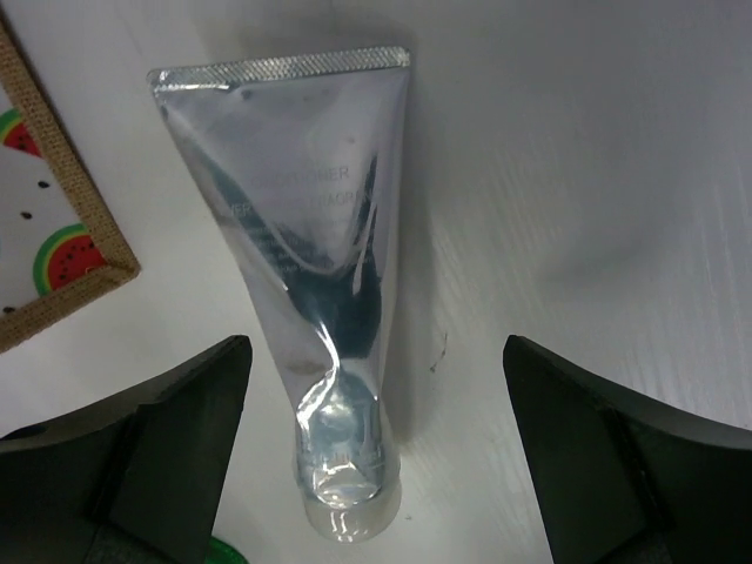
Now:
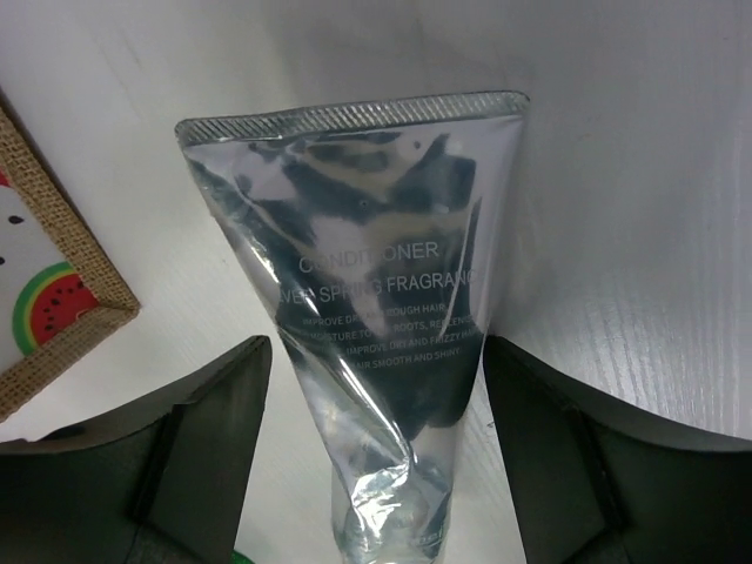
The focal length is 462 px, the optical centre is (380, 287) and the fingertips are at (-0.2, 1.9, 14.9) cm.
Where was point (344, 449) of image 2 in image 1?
[291, 364]
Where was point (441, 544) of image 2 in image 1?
[384, 471]
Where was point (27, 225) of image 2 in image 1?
[52, 189]
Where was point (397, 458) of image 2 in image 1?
[325, 363]
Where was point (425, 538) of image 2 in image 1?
[366, 457]
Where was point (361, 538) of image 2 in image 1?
[309, 455]
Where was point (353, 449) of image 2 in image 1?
[297, 363]
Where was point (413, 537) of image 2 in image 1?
[353, 453]
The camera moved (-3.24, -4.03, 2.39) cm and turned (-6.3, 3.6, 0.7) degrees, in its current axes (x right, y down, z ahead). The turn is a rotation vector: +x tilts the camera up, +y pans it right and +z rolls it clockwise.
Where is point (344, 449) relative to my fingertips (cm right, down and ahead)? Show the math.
Match in image 1: (291, 364)
Lens distortion: small
With the camera's turn undone = (291, 364) rotated by (6.3, -3.6, -0.7) degrees = (262, 314)
Shift in y = 314 - 449 = -135 px
Pixels from centre = 314 - 287 = 27 px
Depth = (focal length * move down - pixels from centre * move ahead) / shift = (462 * (-4.03) - 27 * 2.39) / (-135) = (-1861.86 - 64.53) / (-135) = -1926.39 / (-135) = 14.3 cm
Right of the camera = (x - centre x) * depth / focal length = (344 - 380) * 14.3 / 462 = -1.1 cm
Down from the camera = (y - centre y) * depth / focal length = (449 - 287) * 14.3 / 462 = 5.0 cm
Offset = (right, down, depth) - fingertips = (-1.1, 5.0, 14.3) - (-0.2, 1.9, 14.9) = (-0.9, 3.1, -0.6) cm
Between the fingers? maybe
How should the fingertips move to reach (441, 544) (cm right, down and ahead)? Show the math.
Match in image 1: (384, 471)
Lens distortion: small
With the camera's turn undone = (384, 471) rotated by (6.3, -3.6, -0.7) degrees = (357, 415)
Shift in y = 415 - 544 = -129 px
Pixels from centre = 415 - 287 = 128 px
Depth = (focal length * move down - pixels from centre * move ahead) / shift = (462 * (-4.03) - 128 * 2.39) / (-129) = (-1861.86 - 305.92) / (-129) = -2167.78 / (-129) = 16.8 cm
Right of the camera ≈ 2.2 cm
Down from the camera ≈ 9.5 cm
Offset = (right, down, depth) - fingertips = (2.2, 9.5, 16.8) - (-0.2, 1.9, 14.9) = (2.4, 7.6, 1.9) cm
Between the fingers? no
